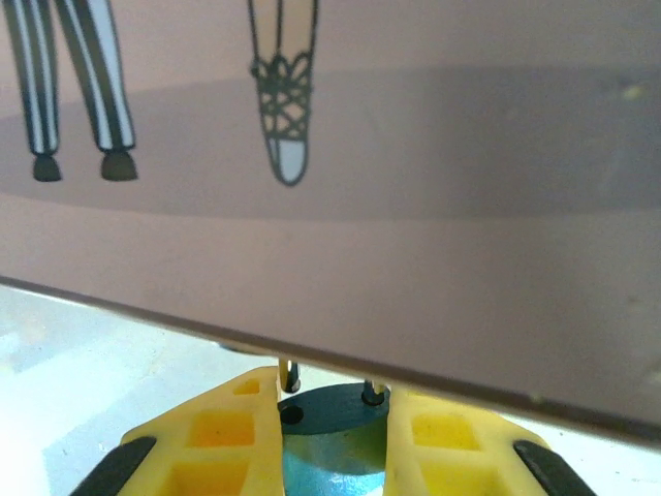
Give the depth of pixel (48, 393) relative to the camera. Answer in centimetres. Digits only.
26.0

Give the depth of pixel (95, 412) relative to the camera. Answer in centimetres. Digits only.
23.7

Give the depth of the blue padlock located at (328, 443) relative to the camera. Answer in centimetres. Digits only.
7.2

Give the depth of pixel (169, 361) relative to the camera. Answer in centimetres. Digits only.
19.1

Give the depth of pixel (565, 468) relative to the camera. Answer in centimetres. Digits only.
5.7

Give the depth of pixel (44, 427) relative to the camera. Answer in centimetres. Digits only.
27.6

